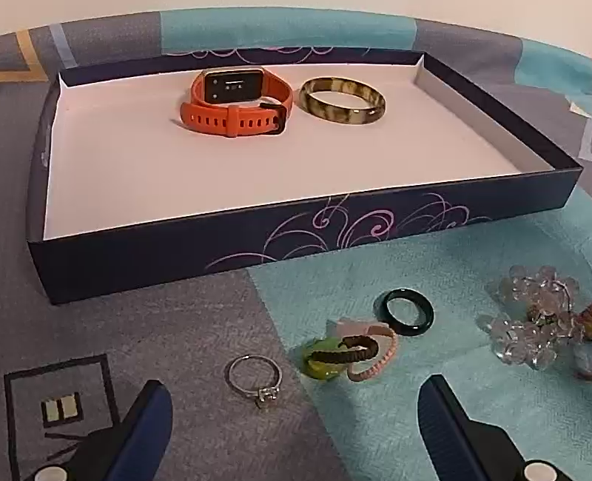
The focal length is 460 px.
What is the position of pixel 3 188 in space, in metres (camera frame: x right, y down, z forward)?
(-0.160, -0.031, 0.212)

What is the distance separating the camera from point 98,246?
15.1cm

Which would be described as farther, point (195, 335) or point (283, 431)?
point (195, 335)

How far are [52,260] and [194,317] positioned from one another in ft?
0.19

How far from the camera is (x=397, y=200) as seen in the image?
195mm

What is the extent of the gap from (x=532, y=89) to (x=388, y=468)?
0.46m

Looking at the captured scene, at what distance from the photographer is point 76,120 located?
0.27 m

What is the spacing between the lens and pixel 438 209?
0.690ft

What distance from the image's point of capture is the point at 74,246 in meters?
0.15

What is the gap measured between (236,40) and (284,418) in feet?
1.09

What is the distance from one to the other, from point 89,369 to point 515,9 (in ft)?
1.91

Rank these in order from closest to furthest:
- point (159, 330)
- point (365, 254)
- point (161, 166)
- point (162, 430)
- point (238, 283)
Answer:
point (162, 430), point (159, 330), point (238, 283), point (365, 254), point (161, 166)

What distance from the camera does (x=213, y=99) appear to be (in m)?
0.29

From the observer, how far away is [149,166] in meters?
0.23

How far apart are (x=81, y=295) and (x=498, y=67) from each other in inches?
20.57

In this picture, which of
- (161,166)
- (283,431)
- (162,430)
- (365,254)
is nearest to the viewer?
(162,430)

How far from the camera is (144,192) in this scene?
217mm

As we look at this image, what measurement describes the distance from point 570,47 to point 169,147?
0.60 m

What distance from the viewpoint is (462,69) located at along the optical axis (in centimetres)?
47.4

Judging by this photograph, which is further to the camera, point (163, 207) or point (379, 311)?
point (163, 207)

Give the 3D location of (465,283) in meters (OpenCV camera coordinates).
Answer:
(0.077, 0.019, 0.196)

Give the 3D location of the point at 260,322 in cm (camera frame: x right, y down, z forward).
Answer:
(-1.3, 3.0, 16.8)

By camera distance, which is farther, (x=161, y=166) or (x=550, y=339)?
(x=161, y=166)
